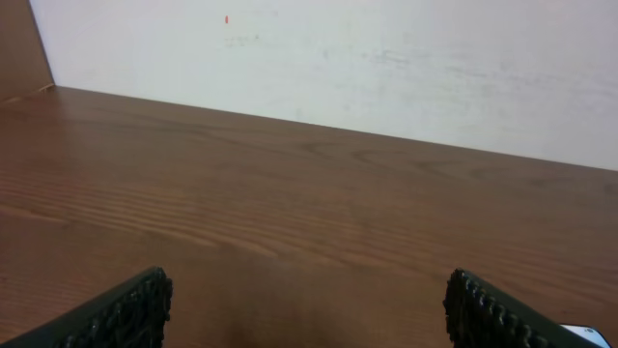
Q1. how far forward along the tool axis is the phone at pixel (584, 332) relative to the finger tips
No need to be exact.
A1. 0.12 metres more.

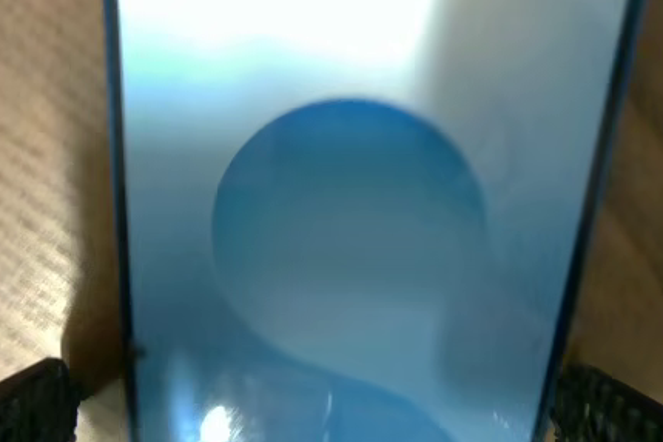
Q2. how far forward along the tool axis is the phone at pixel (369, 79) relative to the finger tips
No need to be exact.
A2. 0.01 metres more.

